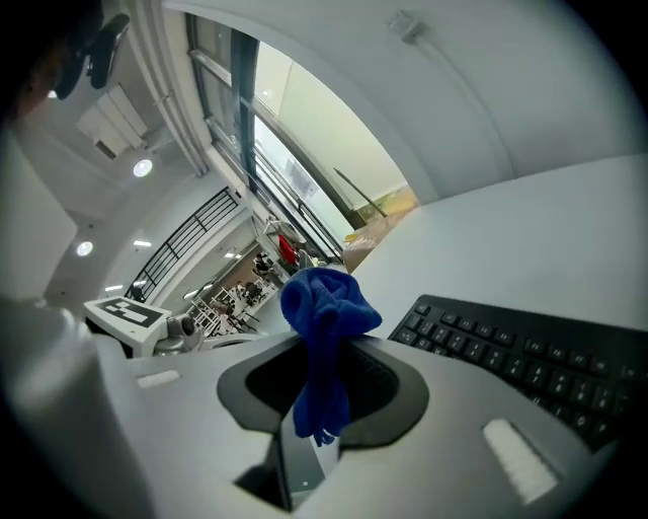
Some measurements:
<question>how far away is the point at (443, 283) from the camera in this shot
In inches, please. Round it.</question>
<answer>7</answer>
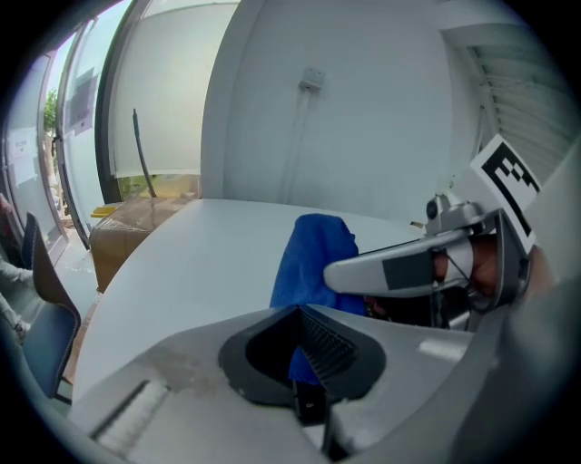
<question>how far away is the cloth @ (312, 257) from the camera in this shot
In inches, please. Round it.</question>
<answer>5</answer>
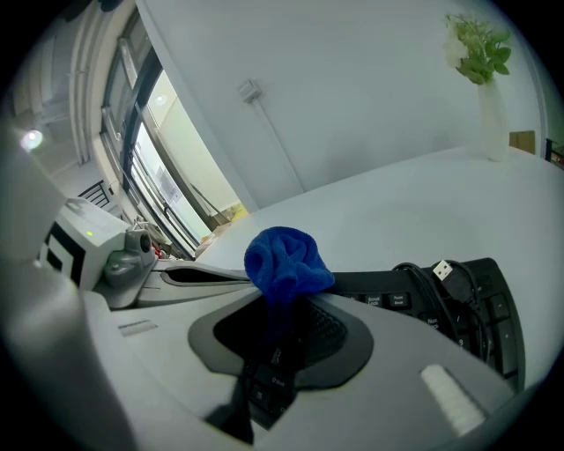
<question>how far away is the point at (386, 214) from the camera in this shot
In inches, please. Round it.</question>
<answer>7</answer>
